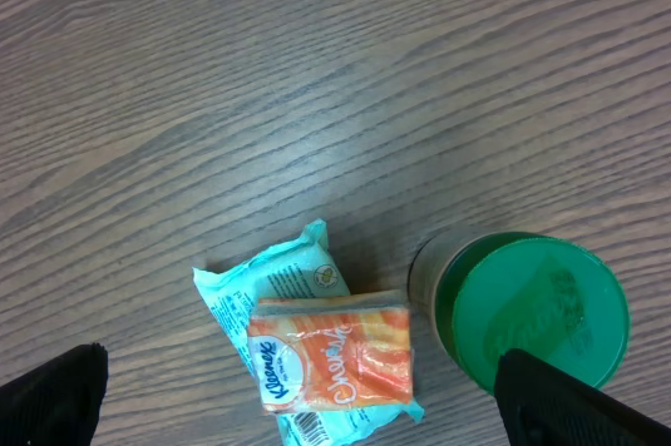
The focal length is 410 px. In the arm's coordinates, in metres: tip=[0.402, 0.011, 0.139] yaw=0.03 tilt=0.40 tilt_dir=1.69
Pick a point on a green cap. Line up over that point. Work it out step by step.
Green cap: pixel (539, 301)
Going straight down, the gripper lands at: (312, 282)
Error right in the image ≈ 0.084 m
Error up in the image ≈ 0.003 m
Image right, in the arm's axes = (cos(yaw), sin(yaw)) = (cos(0.03), sin(0.03)) = (1.000, 0.030)
Image up, in the arm's axes = (-sin(yaw), cos(yaw)) = (-0.030, 1.000)
Move = error right · image right + error up · image up = 0.084 · (1.000, 0.030) + 0.003 · (-0.030, 1.000) = (0.084, 0.006) m
New position = tip + move = (0.402, 0.011) + (0.084, 0.006) = (0.486, 0.017) m
Length of the move = √(0.084² + 0.006²) = 0.084 m
Lined up before moving (within 0.02 m)? 0.084 ≥ 0.02, so no
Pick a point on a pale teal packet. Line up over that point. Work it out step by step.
Pale teal packet: pixel (291, 272)
Going straight down, the gripper lands at: (312, 282)
Error right in the image ≈ -0.011 m
Error up in the image ≈ 0.004 m
Image right, in the arm's axes = (cos(yaw), sin(yaw)) = (cos(0.03), sin(0.03)) = (1.000, 0.030)
Image up, in the arm's axes = (-sin(yaw), cos(yaw)) = (-0.030, 1.000)
Move = error right · image right + error up · image up = -0.011 · (1.000, 0.030) + 0.004 · (-0.030, 1.000) = (-0.011, 0.004) m
New position = tip + move = (0.402, 0.011) + (-0.011, 0.004) = (0.391, 0.015) m
Length of the move = √((-0.011)² + 0.004²) = 0.012 m
Lined up before moving (within 0.02 m)? 0.012 < 0.02, so yes
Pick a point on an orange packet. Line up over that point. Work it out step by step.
Orange packet: pixel (327, 343)
Going straight down, the gripper lands at: (312, 282)
Error right in the image ≈ 0.007 m
Error up in the image ≈ -0.021 m
Image right, in the arm's axes = (cos(yaw), sin(yaw)) = (cos(0.03), sin(0.03)) = (1.000, 0.030)
Image up, in the arm's axes = (-sin(yaw), cos(yaw)) = (-0.030, 1.000)
Move = error right · image right + error up · image up = 0.007 · (1.000, 0.030) + (-0.021) · (-0.030, 1.000) = (0.008, -0.021) m
New position = tip + move = (0.402, 0.011) + (0.008, -0.021) = (0.410, -0.010) m
Length of the move = √(0.008² + (-0.021)²) = 0.022 m
Lined up before moving (within 0.02 m)? 0.022 ≥ 0.02, so no
